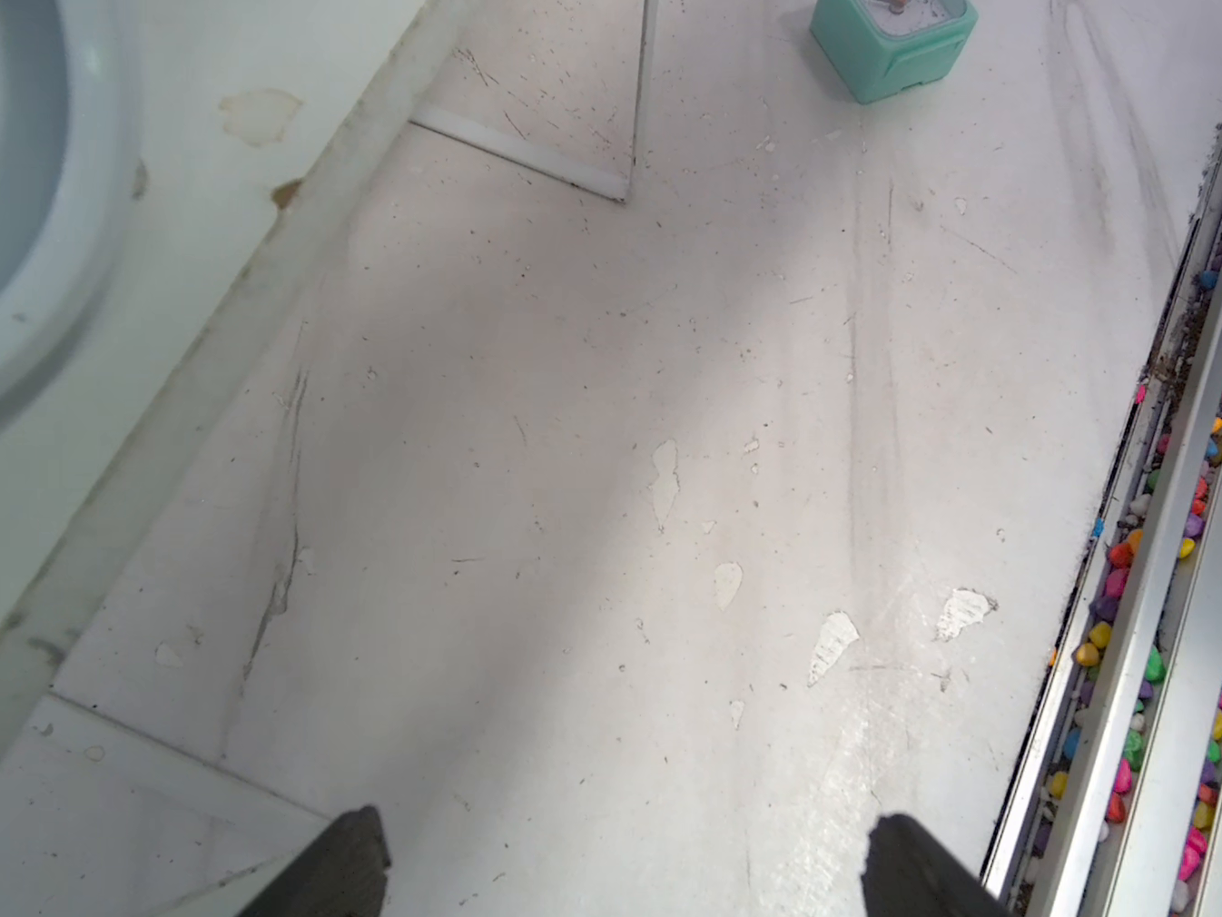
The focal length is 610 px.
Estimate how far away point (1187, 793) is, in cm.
23.9
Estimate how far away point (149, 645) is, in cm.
22.3
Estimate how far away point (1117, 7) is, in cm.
37.2
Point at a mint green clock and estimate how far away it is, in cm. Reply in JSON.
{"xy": [894, 16], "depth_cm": 31.4}
